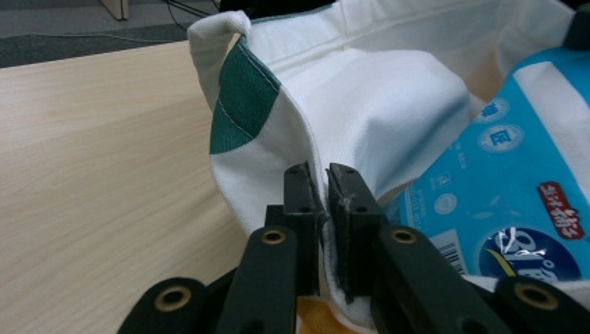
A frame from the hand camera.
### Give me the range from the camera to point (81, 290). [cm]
About 22.6 cm from the camera.

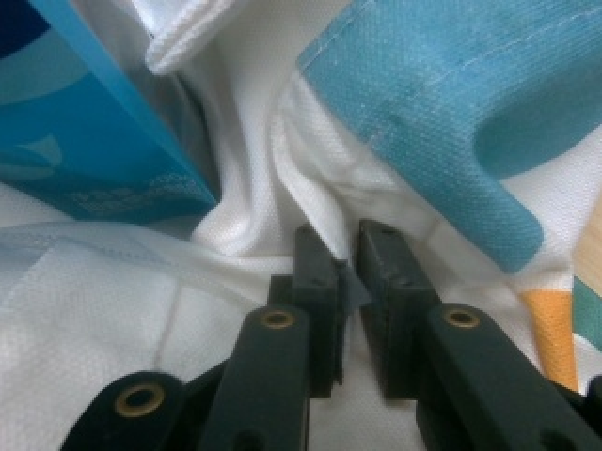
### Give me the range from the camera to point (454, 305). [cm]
About 7.3 cm from the camera.

